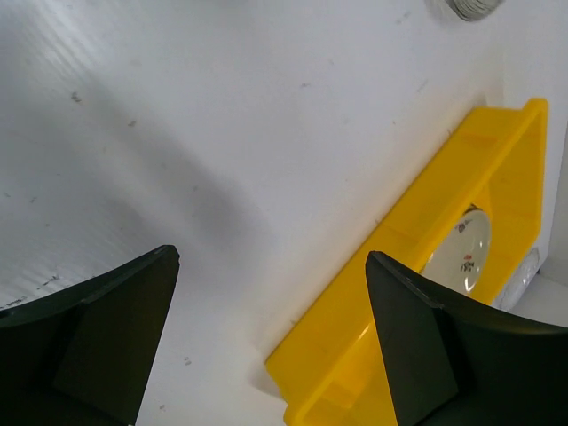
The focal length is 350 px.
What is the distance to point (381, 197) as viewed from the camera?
32.3 cm

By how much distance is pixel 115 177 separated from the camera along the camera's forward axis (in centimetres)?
17.6

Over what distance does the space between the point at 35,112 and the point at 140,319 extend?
10.3 centimetres

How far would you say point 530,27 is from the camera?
374 millimetres

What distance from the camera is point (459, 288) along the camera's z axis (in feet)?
1.396

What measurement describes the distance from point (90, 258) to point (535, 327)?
191 millimetres

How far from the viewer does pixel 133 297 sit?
0.109 meters

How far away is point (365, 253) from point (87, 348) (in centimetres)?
26.6

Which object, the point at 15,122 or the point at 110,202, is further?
the point at 110,202

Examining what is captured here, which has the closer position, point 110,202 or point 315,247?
point 110,202

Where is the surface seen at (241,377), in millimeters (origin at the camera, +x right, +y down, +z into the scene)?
(-36, 139, 298)

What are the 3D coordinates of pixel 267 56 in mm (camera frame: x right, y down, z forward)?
(-10, -93, 202)

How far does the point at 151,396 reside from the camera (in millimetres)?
245

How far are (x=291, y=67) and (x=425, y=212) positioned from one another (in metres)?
0.174

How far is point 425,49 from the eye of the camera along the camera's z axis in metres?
0.284

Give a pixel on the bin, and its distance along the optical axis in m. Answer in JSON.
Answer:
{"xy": [399, 240], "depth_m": 0.302}

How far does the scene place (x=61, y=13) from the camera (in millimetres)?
140

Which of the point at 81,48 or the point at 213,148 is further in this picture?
the point at 213,148
